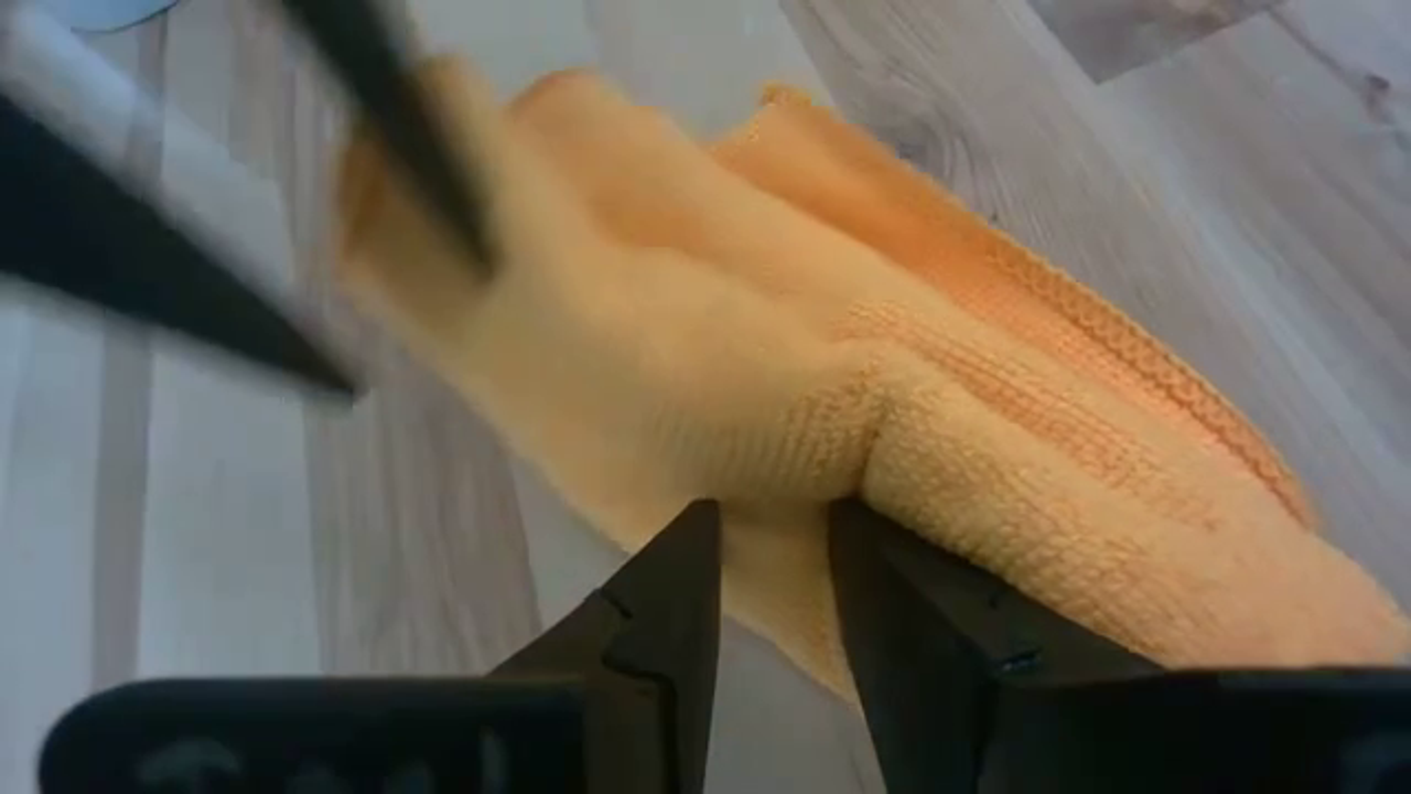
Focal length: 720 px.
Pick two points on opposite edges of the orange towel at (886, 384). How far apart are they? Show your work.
Real span ≈ 7.1 cm
Opposite edges: (727, 611), (995, 231)
Span in the image = √((995 - 727)² + (611 - 231)²) = 465 px
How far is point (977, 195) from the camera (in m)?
0.125
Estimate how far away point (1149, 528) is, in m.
0.080
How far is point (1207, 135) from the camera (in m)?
0.117
